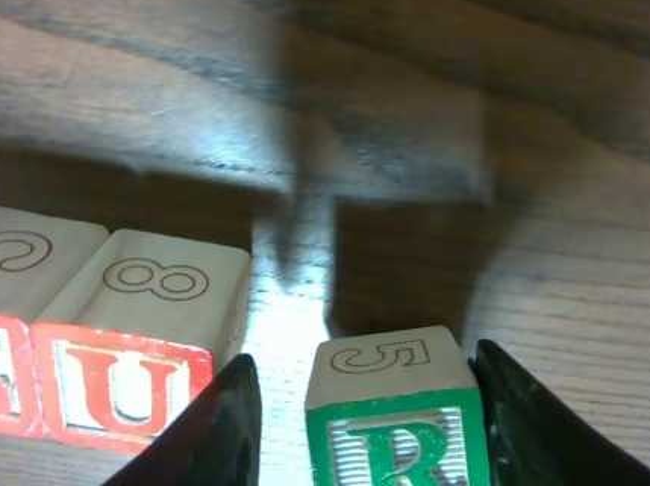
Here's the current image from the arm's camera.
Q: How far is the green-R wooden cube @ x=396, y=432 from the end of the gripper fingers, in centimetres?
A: About 1.4 cm.
